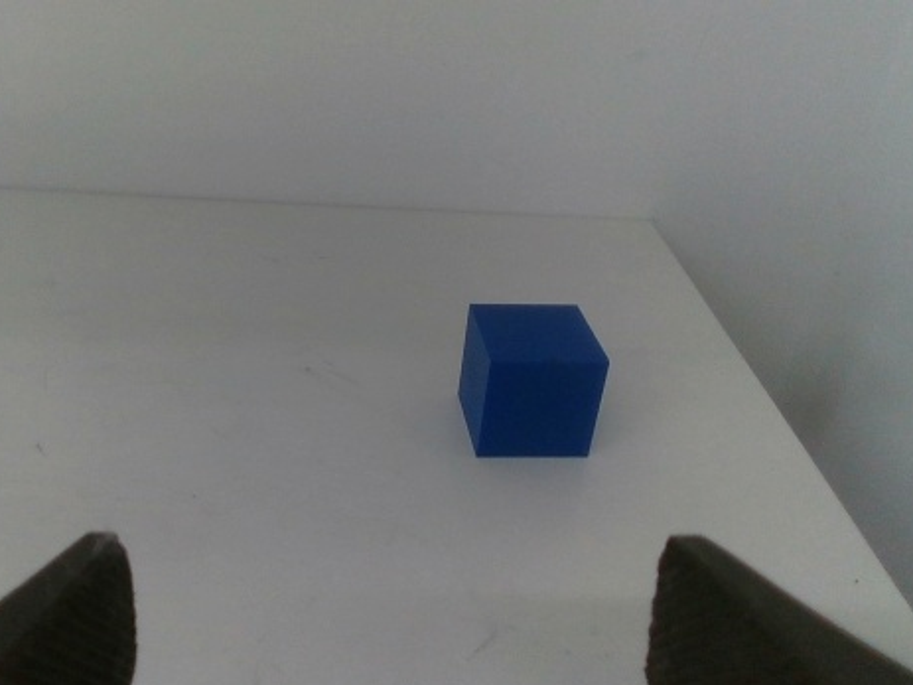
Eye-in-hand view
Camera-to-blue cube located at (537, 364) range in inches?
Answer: 14.8 in
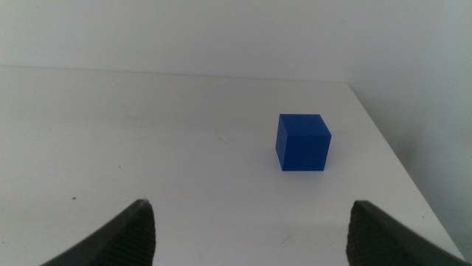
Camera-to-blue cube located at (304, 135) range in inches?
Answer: 14.8 in
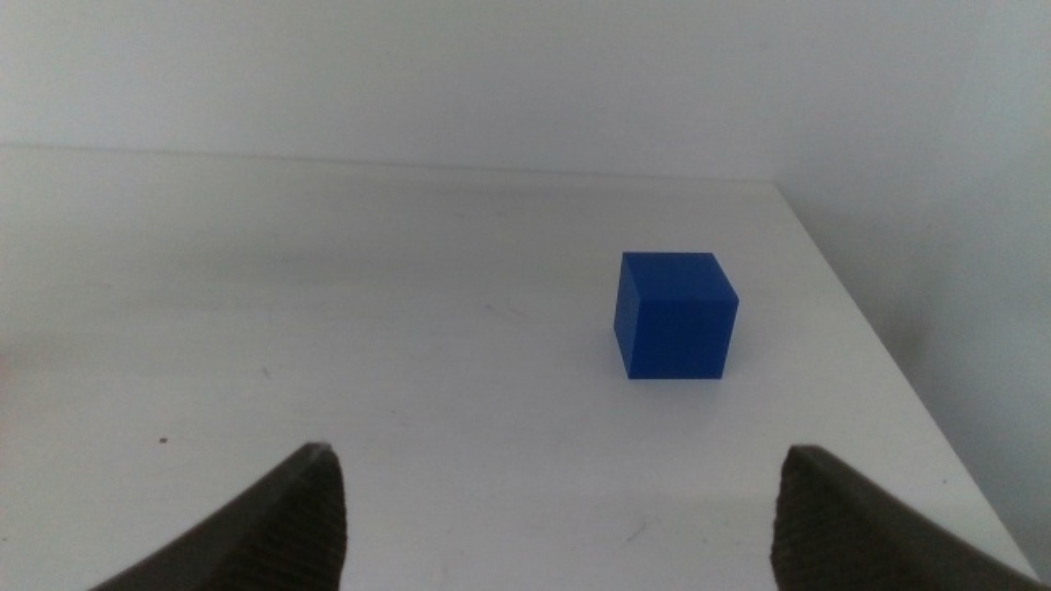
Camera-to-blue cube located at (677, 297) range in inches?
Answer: 14.9 in
